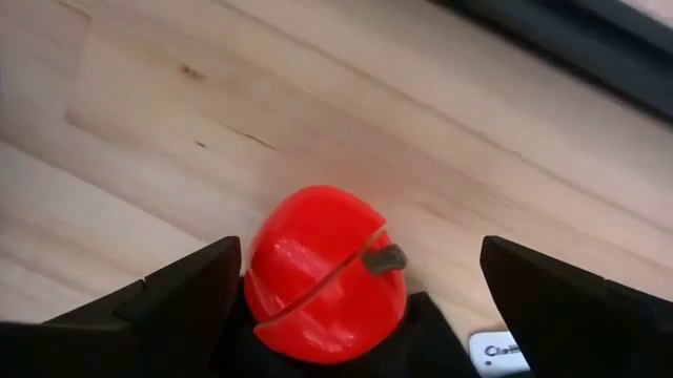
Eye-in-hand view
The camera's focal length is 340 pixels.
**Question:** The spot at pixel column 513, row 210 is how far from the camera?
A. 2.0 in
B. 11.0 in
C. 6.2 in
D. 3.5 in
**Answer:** C

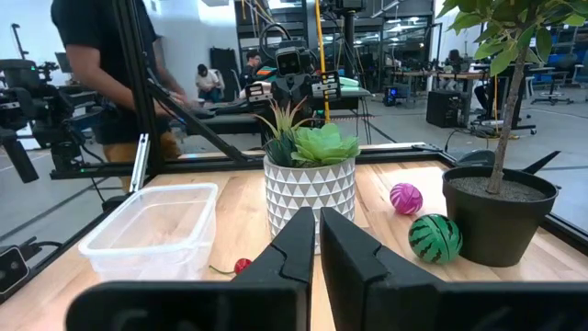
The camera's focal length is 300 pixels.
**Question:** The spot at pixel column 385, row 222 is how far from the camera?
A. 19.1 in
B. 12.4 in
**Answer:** A

